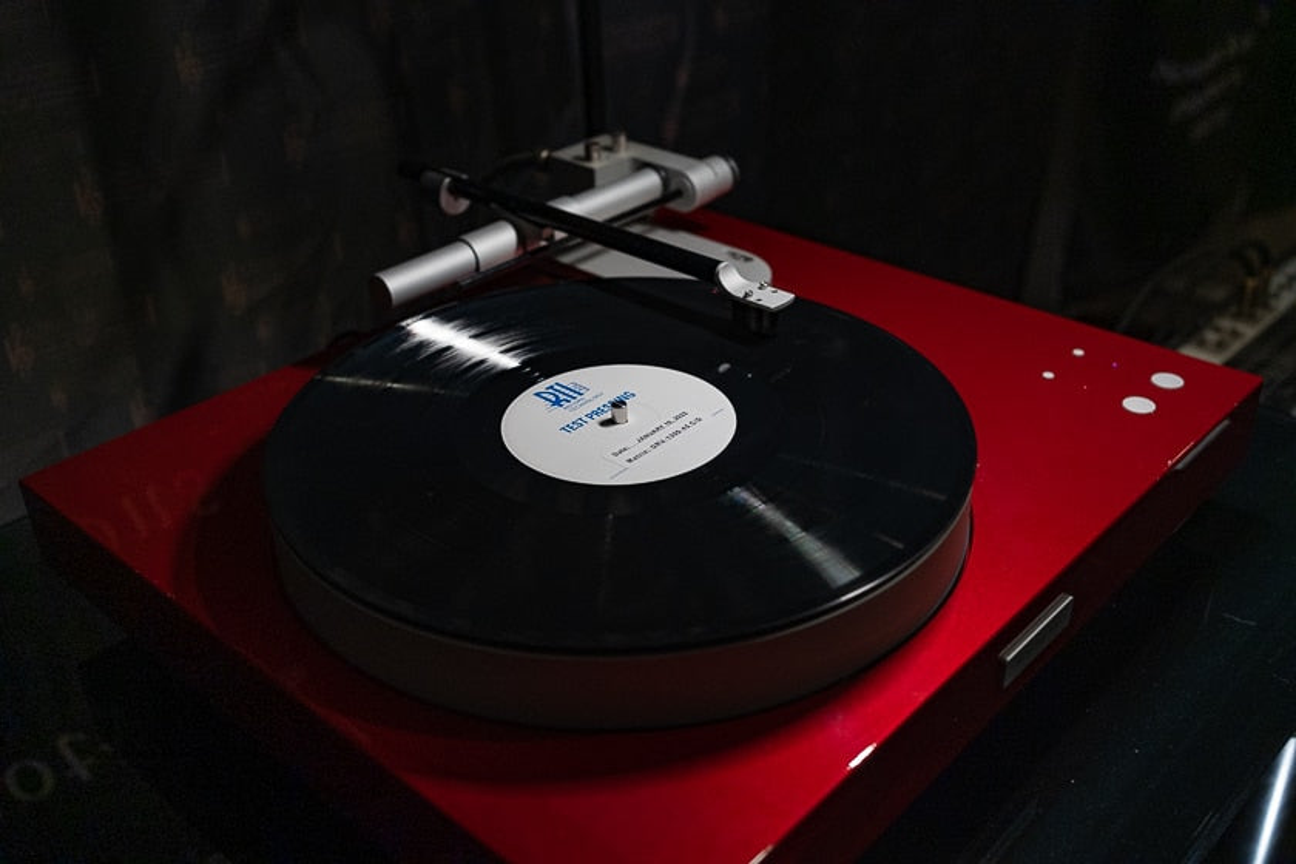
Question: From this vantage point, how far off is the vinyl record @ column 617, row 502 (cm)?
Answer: Around 82.2cm.

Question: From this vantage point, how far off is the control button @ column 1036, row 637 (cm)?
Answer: Around 84.6cm.

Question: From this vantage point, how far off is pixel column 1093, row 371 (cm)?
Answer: Around 99.5cm.

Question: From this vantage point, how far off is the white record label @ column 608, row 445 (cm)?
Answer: Around 86.6cm.

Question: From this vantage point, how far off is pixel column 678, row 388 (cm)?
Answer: Around 91.3cm.

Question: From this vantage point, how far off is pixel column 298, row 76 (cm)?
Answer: Around 113.3cm.

